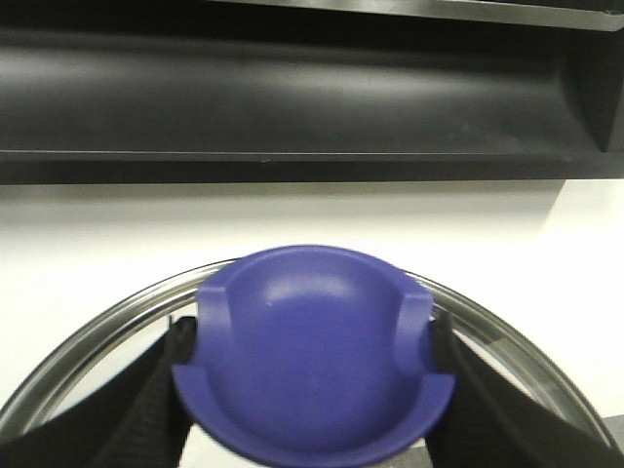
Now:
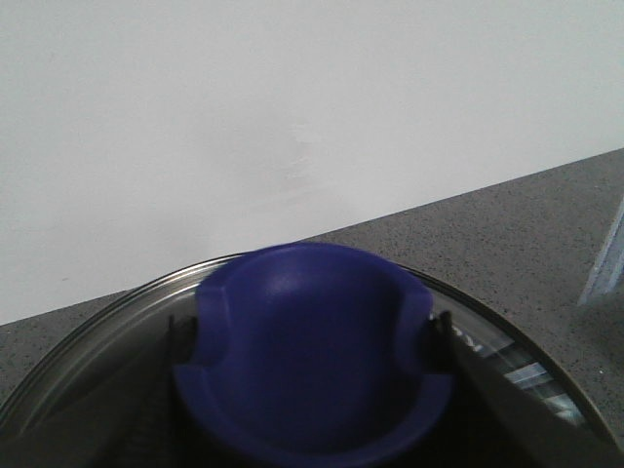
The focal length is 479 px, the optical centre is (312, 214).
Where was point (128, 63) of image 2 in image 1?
hidden
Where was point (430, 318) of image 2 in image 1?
on the gripper
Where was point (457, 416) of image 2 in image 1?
on the gripper
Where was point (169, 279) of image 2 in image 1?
moved
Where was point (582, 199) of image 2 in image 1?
out of view
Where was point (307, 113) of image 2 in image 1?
hidden
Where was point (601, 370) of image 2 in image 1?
out of view
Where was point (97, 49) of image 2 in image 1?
hidden
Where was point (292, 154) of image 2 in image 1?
hidden
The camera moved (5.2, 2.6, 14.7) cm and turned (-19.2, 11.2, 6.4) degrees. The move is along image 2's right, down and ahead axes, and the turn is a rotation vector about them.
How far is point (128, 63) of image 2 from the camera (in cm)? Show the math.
Match in image 1: hidden, so can't triangulate
Depth by eye ≈ 30.4 cm
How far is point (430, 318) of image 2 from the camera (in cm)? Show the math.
Match in image 1: it moves with the camera, so can't triangulate
Depth by eye ≈ 11.2 cm
